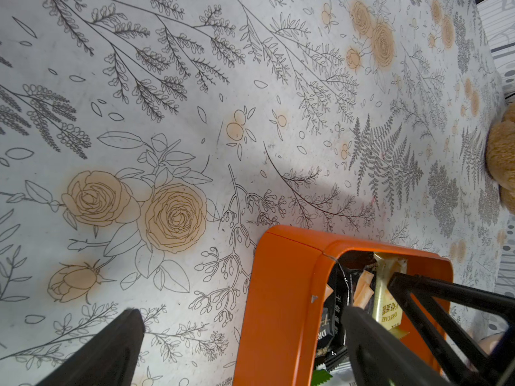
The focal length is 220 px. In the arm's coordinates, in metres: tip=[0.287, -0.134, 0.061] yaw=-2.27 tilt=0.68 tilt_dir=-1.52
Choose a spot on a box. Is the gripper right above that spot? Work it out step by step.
Box: pixel (280, 301)
Spot straight below the gripper: (196, 276)
Offset right in the image ≈ 0.042 m
Offset up in the image ≈ -0.013 m
Image right, in the arm's axes = (cos(yaw), sin(yaw)) = (cos(-2.27), sin(-2.27)) = (-0.644, -0.765)
Image up, in the arm's axes = (-sin(yaw), cos(yaw)) = (0.765, -0.644)
Move = offset right × image right + offset up × image up = 0.042 × (-0.644, -0.765) + (-0.013) × (0.765, -0.644) = (-0.037, -0.024) m
Target = tip + move = (0.287, -0.134) + (-0.037, -0.024) = (0.250, -0.158) m
Length of the move = √((-0.037)² + (-0.024)²) = 0.044 m
Lined up (within 0.02 m)? 0.044 ≥ 0.02, so no
